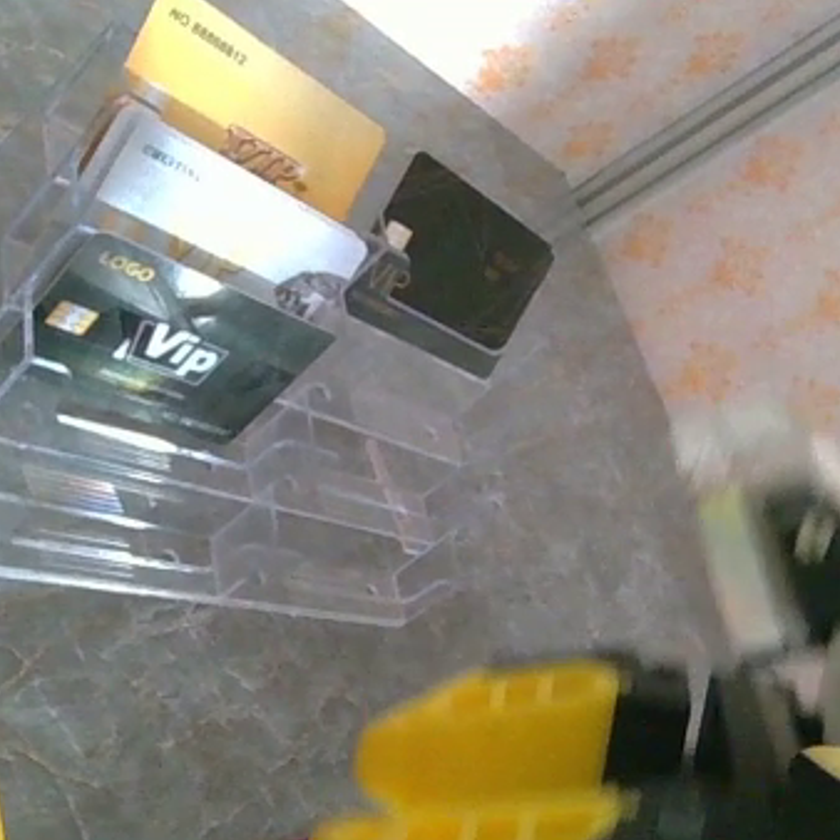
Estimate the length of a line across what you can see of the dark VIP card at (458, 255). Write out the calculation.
Physical span ≈ 5.6 cm
Edges: (412, 340), (489, 199)
Apparent span = sqrt((489 - 412)^2 + (340 - 199)^2) = 161 px
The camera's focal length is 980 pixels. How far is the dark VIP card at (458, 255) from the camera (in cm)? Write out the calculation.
Distance = focal length * physical span / apparent span = 980 * 5.6 / 161 = 34.1 cm
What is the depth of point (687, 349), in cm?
86.9
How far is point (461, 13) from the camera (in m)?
0.70
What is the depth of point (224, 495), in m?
0.33
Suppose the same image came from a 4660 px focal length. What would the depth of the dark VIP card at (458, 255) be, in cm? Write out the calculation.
Distance = focal length * physical span / apparent span = 4660 * 5.6 / 161 = 162.1 cm
